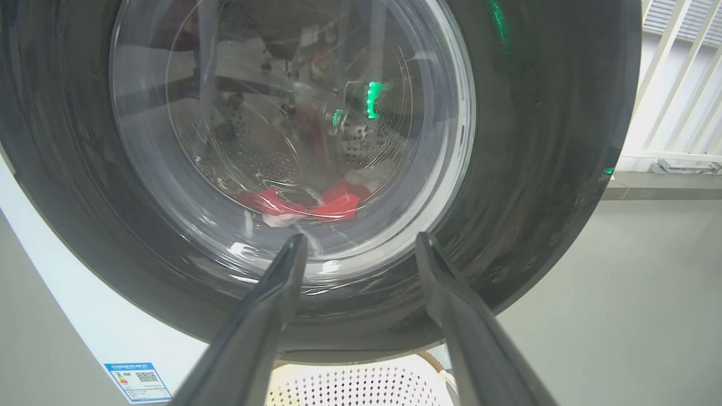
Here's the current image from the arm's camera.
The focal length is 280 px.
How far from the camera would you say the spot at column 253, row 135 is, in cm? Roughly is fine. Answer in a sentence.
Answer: In camera coordinates, the spot at column 253, row 135 has a depth of 33 cm.
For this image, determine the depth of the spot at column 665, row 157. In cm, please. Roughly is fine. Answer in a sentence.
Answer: Measured from the camera, the spot at column 665, row 157 is 140 cm away.
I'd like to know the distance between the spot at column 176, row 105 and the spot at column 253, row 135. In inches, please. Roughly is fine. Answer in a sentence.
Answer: The distance from the spot at column 176, row 105 to the spot at column 253, row 135 is 3 in.
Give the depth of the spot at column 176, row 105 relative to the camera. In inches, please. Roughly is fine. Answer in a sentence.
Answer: Seen from the camera, the spot at column 176, row 105 lies at a depth of 11 in.
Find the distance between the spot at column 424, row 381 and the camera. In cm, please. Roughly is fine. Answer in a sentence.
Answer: The spot at column 424, row 381 lies at roughly 43 cm from the camera.
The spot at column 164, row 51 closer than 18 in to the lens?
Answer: yes
